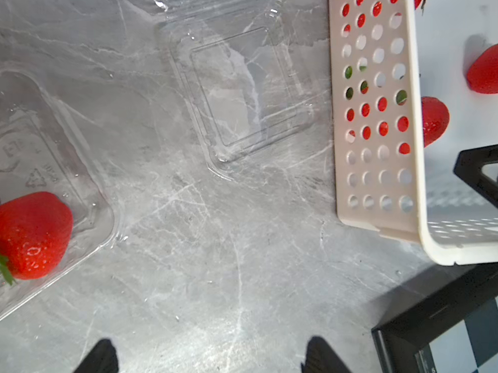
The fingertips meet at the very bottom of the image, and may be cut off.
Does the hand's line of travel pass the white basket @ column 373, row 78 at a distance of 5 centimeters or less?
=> Nope.
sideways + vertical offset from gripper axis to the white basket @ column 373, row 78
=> 4.1 inches right, 1.4 inches up.
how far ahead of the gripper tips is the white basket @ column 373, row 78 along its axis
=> 6.3 inches.
